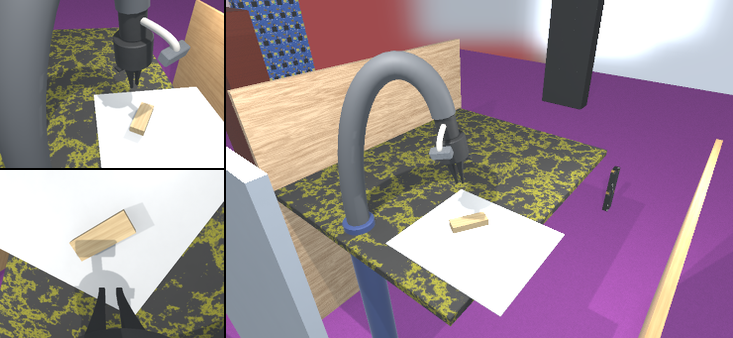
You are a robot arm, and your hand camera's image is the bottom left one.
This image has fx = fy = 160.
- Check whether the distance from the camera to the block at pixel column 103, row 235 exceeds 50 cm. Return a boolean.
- false
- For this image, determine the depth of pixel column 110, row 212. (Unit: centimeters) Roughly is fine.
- approximately 26 cm
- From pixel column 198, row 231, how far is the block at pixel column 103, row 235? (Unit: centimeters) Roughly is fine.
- approximately 15 cm
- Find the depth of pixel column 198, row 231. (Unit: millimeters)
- approximately 262 mm
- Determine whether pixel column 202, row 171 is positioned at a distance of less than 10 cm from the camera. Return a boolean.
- false
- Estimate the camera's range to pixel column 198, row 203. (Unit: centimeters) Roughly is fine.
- approximately 25 cm
